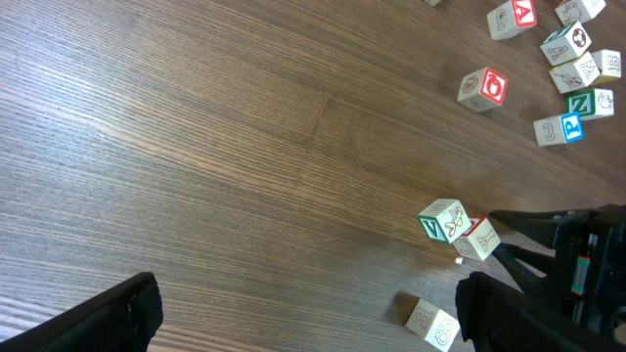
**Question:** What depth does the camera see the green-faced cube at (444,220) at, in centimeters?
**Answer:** Close to 28.5 centimeters.

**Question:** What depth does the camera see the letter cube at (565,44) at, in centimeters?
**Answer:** Close to 34.8 centimeters.

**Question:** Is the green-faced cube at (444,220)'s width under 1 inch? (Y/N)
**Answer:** N.

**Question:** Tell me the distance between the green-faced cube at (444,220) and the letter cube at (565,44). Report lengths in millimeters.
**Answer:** I'd say 255 millimeters.

